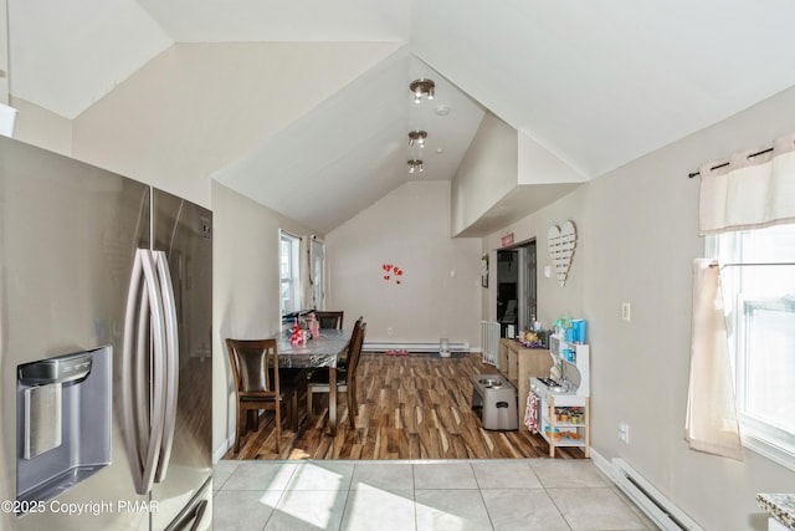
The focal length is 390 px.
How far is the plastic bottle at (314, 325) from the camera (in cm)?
452.0
